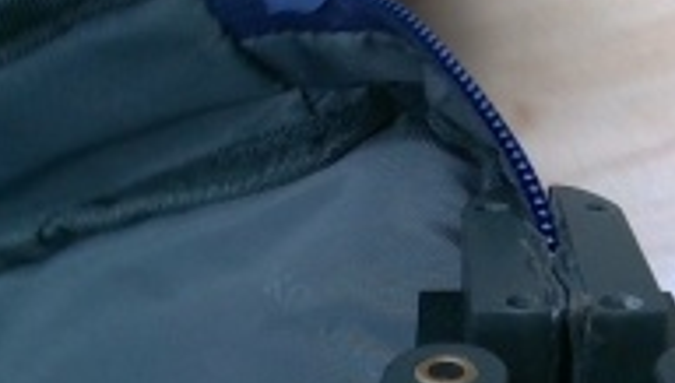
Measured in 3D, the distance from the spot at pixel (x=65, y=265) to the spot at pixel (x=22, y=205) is 20 millimeters.
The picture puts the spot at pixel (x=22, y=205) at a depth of 196 millimeters.
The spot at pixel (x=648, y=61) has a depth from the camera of 139 millimeters.
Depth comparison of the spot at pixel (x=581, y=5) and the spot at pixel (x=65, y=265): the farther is the spot at pixel (x=65, y=265).
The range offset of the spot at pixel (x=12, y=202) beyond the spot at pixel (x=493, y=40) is 40 millimeters.
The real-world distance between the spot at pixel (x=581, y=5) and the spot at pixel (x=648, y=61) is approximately 20 millimeters.
